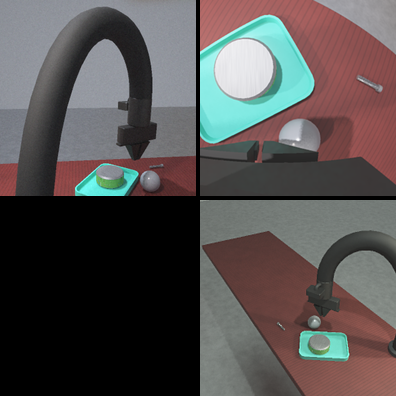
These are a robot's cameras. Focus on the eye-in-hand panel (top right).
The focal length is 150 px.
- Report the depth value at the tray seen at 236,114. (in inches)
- 8.5 in
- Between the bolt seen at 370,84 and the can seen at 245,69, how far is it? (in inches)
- 7.6 in
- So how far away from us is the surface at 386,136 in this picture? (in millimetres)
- 255 mm
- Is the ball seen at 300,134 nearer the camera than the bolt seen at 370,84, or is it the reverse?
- The ball
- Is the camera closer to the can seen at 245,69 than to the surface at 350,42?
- Yes
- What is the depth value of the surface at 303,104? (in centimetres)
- 23.2 cm
